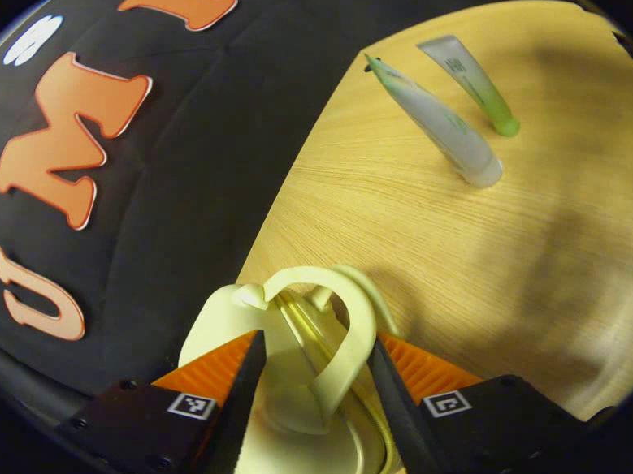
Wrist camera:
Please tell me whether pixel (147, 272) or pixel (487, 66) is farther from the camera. Ranking pixel (147, 272) and pixel (487, 66) by depth, the farther comes out as pixel (147, 272).
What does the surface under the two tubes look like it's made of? It looks like light-coloured wood, or something with a wood-grain finish.
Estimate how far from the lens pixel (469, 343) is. Seen from the camera, pixel (469, 343) lies at a depth of 174 millimeters.
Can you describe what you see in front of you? My two orange-padded gripper fingers are around a pale yellow case-like object with a handle, near a light wooden surface with two small tubes on it and a black surface with orange letters.
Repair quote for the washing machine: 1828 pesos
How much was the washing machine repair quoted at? 1828 pesos
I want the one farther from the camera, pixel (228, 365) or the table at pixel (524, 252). Measured from the camera, the farther of pixel (228, 365) and the table at pixel (524, 252) is the table at pixel (524, 252).
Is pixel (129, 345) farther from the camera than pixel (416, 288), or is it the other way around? Comparing pixel (416, 288) and pixel (129, 345), the more distant object is pixel (129, 345).
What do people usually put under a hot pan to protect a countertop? A trivet or heatproof mat
